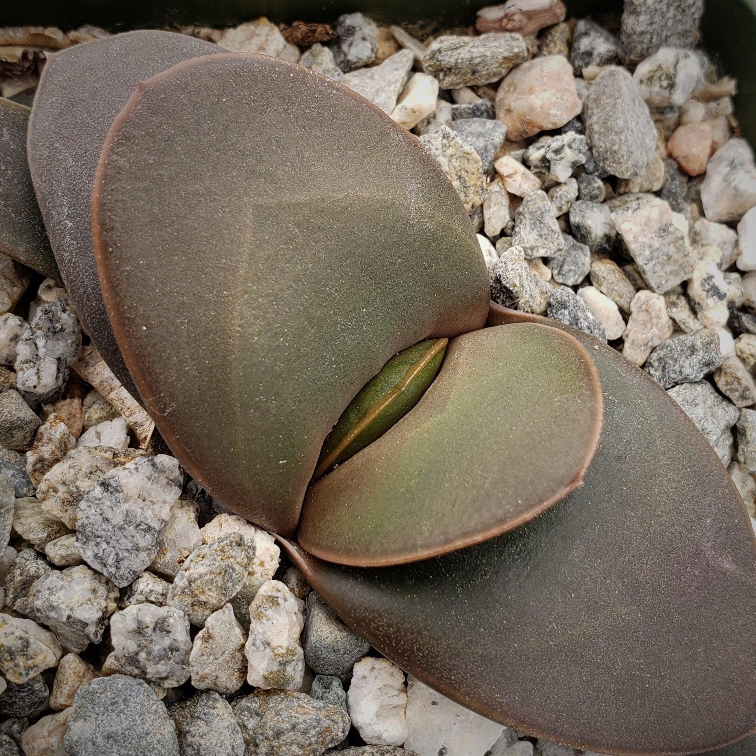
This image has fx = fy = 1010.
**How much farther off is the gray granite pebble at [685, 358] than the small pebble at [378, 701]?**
2.2 centimeters

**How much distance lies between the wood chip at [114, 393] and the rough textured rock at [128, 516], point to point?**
1.4 centimeters

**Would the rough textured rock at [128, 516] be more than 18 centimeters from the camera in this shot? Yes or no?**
no

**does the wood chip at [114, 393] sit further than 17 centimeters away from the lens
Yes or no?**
no

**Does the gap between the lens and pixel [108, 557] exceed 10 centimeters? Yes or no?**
no

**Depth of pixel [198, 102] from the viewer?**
7.4 centimeters

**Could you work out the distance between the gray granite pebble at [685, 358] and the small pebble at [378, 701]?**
4.9 centimeters

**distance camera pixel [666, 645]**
7.9 centimeters

